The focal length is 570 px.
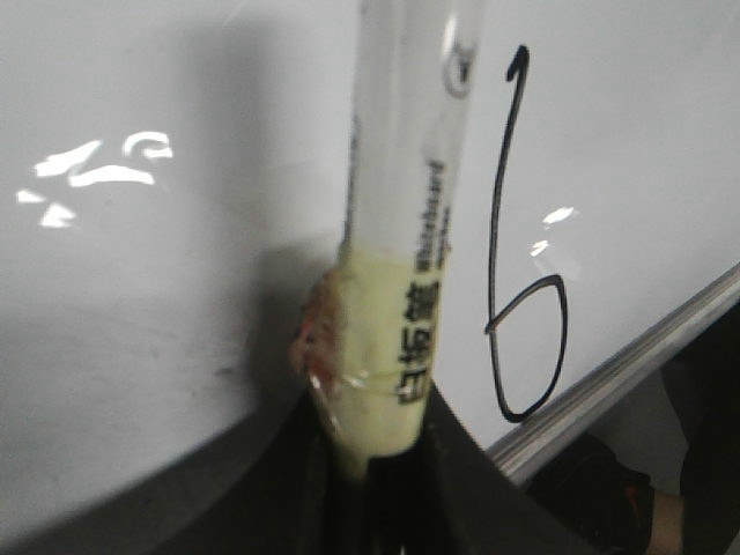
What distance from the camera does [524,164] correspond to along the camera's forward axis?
0.150 meters

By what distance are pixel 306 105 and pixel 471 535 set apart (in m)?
0.072

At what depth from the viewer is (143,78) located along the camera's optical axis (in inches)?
3.22

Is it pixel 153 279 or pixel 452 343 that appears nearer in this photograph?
pixel 153 279

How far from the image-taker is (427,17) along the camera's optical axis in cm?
6.8

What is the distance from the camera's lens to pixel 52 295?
82 mm

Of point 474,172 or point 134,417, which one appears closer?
point 134,417

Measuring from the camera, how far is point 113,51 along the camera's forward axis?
0.078 m

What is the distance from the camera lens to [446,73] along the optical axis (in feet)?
0.233

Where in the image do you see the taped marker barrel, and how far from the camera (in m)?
(406, 174), 0.074 m

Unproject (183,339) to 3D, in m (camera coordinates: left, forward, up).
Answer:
(0.032, 0.099, -0.015)

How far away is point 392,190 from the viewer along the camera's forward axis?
0.246 ft

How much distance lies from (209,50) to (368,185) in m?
0.034

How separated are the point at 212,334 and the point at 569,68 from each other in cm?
11.2

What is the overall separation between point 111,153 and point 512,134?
0.314 ft

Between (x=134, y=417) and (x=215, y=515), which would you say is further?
(x=134, y=417)

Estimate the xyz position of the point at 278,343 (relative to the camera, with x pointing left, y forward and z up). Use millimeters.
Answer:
(18, 114, -18)

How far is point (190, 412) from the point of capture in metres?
0.104
